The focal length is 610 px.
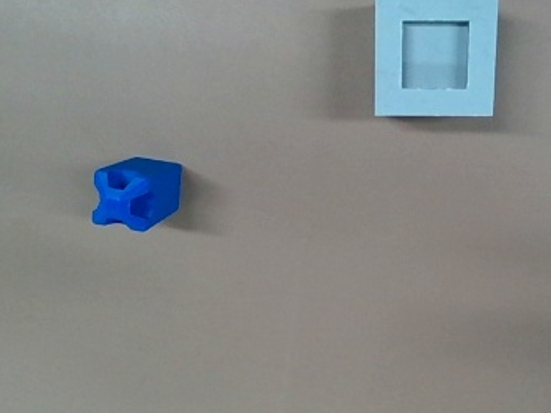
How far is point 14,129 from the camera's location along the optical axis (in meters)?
0.591

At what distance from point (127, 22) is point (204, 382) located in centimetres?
34.5

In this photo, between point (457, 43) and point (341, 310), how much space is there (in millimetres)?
268

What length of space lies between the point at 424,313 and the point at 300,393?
0.147m

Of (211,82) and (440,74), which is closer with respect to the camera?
(440,74)

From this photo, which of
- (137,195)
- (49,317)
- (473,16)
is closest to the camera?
(473,16)

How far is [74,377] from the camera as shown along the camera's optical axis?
0.631 meters

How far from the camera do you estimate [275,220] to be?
567mm

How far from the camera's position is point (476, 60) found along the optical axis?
0.440 meters

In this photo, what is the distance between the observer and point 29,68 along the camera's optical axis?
577 millimetres

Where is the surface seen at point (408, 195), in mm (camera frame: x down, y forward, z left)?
(-10, 542, -122)

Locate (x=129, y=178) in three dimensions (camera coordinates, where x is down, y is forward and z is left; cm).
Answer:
(-2.3, 51.6, 11.7)

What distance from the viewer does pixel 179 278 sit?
23.36 inches

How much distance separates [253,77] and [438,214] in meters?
0.207

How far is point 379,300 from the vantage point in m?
0.565

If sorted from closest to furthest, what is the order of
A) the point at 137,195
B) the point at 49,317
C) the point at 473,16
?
the point at 473,16 < the point at 137,195 < the point at 49,317

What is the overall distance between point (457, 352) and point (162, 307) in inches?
11.32

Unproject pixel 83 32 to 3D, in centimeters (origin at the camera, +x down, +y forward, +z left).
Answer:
(-15.3, 56.3, 16.6)

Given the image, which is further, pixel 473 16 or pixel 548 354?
pixel 548 354

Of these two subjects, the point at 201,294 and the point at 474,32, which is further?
the point at 201,294

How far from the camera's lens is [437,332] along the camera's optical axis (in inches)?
22.11

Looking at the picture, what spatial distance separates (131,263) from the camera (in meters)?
0.598
